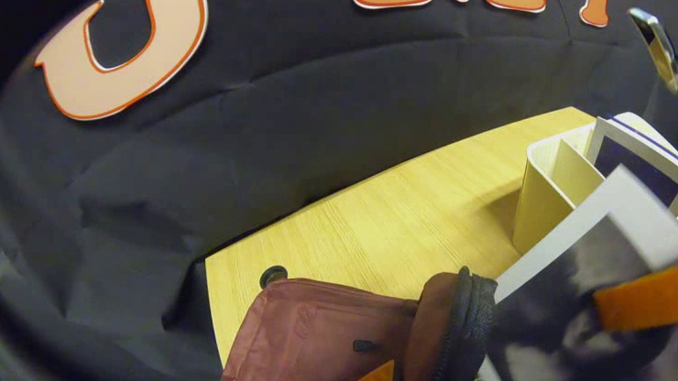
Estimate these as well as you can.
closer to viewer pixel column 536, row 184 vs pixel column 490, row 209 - Pixel column 536, row 184.
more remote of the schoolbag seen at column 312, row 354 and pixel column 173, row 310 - Pixel column 173, row 310.
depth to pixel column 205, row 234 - 0.498 m.
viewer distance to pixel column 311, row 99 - 0.403 m.
